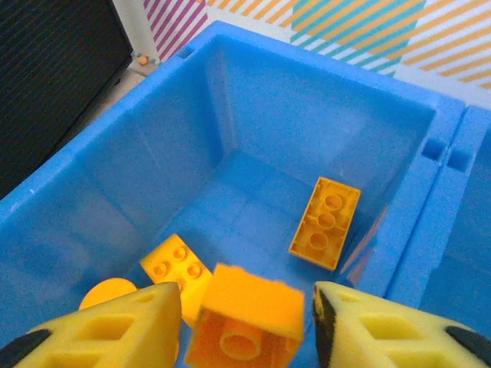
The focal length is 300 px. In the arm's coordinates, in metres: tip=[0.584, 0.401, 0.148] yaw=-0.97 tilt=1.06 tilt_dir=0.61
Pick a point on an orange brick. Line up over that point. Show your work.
Orange brick: pixel (249, 317)
Where the gripper would land: (246, 298)
Error right in the image ≈ 0.001 m
Error up in the image ≈ -0.007 m
Image right, in the arm's axes = (cos(yaw), sin(yaw)) = (cos(-0.97), sin(-0.97)) = (0.565, -0.825)
Image up, in the arm's axes = (-sin(yaw), cos(yaw)) = (0.825, 0.565)
Move = error right * image right + error up * image up = 0.001 * (0.565, -0.825) + (-0.007) * (0.825, 0.565) = (-0.005, -0.005) m
New position = tip + move = (0.584, 0.401) + (-0.005, -0.005) = (0.579, 0.396) m
Length of the move = sqrt((-0.005)^2 + (-0.005)^2) = 0.007 m
Lined up before the move (within 0.02 m)? 0.007 < 0.02, so yes
